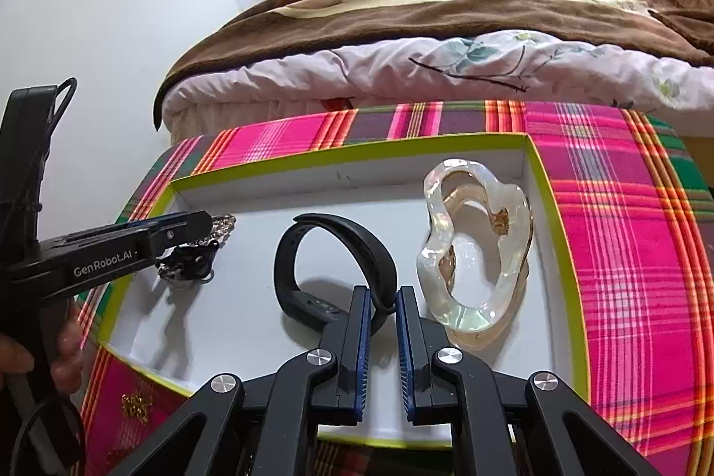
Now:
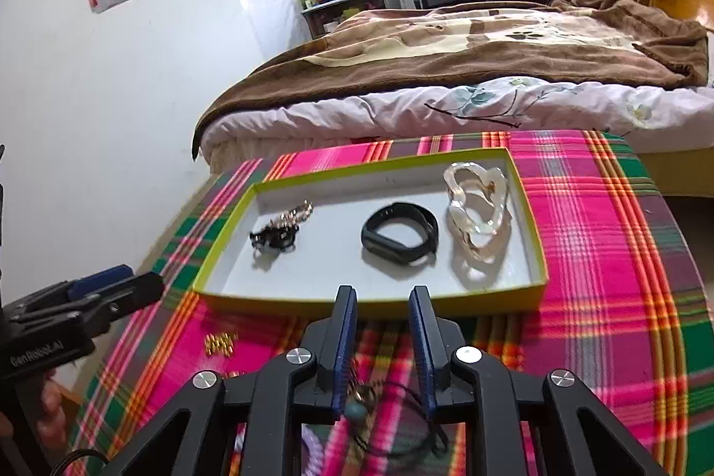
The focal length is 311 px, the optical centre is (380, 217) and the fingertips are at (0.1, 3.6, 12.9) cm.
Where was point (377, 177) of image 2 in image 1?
[326, 173]
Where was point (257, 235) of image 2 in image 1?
[164, 263]
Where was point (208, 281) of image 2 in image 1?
[112, 335]
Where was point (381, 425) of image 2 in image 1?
out of view
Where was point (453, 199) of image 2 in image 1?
[438, 230]
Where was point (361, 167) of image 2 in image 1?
[305, 157]
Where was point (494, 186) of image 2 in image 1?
[507, 214]
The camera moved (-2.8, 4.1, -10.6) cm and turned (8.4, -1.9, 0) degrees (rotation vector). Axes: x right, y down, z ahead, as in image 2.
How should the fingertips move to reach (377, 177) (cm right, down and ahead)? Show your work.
Same point in image 1: (326, 173)
Lens distortion: small
Without the rotation = (326, 173) rotated by (-8.4, 1.9, 0) degrees = (337, 219)
Shift in y = 219 - 177 = 42 px
Pixels from centre = 219 - 217 = 2 px
Depth = (focal length * move down - pixels from centre * move ahead) / shift = (311 * 4.1 - 2 * (-10.6)) / 42 = (1275.1 - (-21.2)) / 42 = 1296.3 / 42 = 30.9 cm
Right of the camera = (x - centre x) * depth / focal length = (377 - 380) * 30.9 / 311 = -0.3 cm
Down from the camera = (y - centre y) * depth / focal length = (177 - 217) * 30.9 / 311 = -4.0 cm
Offset = (right, down, depth) - fingertips = (-0.3, -4.0, 30.9) - (0.1, 3.6, 12.9) = (-0.4, -7.6, 18.0) cm
Between the fingers? no
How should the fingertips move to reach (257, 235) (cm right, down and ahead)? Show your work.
Same point in image 1: (164, 263)
Lens distortion: too large to triangulate
Estimated depth ~ 27.9 cm
Right of the camera ~ -11.7 cm
Down from the camera ~ 1.7 cm
Offset = (right, down, depth) - fingertips = (-11.7, 1.7, 27.9) - (0.1, 3.6, 12.9) = (-11.8, -1.9, 15.0) cm
Between the fingers? no
